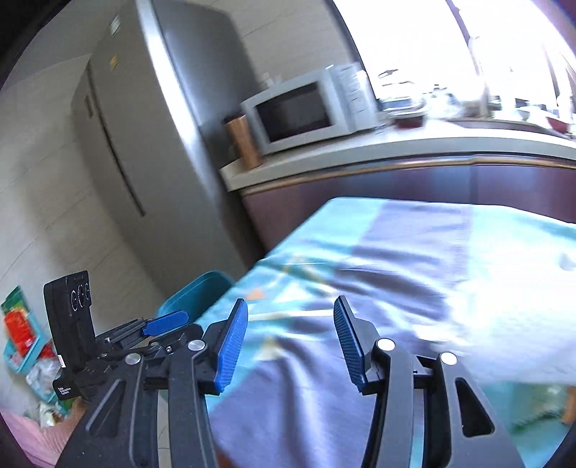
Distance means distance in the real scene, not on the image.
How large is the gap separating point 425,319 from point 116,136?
1161mm

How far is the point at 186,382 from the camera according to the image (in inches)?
2.18

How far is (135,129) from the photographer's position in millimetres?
597

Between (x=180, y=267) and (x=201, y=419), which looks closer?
(x=201, y=419)

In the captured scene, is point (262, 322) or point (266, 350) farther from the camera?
point (262, 322)

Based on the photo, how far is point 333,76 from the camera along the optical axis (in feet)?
1.782

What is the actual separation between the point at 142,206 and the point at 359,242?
0.961 meters

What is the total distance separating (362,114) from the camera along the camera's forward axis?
2.009ft

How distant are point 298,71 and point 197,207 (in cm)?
84.1

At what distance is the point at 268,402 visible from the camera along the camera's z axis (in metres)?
0.176

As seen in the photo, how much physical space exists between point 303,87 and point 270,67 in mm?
510

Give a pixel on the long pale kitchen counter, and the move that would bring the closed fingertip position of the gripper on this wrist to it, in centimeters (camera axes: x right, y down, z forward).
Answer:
(395,148), offset (26.9, -29.6, 34.6)

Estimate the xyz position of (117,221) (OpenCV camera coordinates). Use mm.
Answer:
(-1051, -175, 1045)

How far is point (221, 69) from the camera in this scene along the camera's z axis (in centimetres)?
68.5

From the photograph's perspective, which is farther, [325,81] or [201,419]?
[325,81]

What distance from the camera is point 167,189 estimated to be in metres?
0.724

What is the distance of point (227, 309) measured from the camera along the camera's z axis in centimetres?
30.9

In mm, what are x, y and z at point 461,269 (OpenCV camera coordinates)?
(214, 25, 214)

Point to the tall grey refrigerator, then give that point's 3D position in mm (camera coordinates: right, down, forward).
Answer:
[151,144], at (-497, -379, 617)
